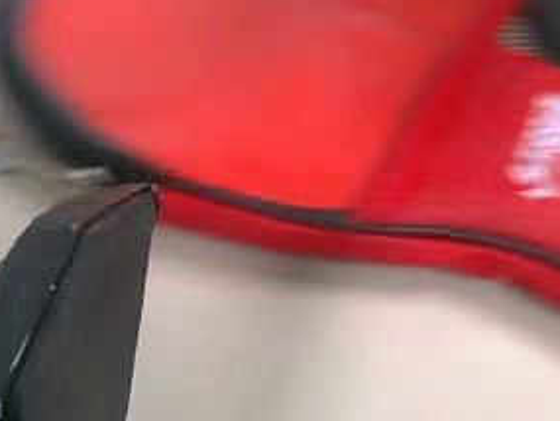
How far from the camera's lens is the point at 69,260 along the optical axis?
0.074 m

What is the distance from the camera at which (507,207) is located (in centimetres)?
20.3

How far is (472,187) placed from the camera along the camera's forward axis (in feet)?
0.676

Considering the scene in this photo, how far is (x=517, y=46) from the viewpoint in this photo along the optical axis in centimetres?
23.3

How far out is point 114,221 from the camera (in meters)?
0.087

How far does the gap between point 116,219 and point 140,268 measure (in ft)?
0.040

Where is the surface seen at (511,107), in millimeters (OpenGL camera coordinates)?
(67, 30, -219)

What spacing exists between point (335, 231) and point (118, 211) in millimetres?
113

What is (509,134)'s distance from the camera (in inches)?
8.46

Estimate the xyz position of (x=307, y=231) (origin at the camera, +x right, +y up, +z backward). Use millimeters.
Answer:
(7, -5, -198)

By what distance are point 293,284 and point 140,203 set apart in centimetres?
11.4

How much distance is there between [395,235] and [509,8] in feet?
0.313

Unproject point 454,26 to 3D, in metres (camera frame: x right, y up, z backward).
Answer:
(0.056, 0.059, -0.243)

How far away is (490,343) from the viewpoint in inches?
8.03

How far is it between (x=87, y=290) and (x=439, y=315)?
0.146 metres

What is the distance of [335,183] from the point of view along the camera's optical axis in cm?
20.6

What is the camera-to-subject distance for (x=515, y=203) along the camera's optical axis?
20.3 centimetres
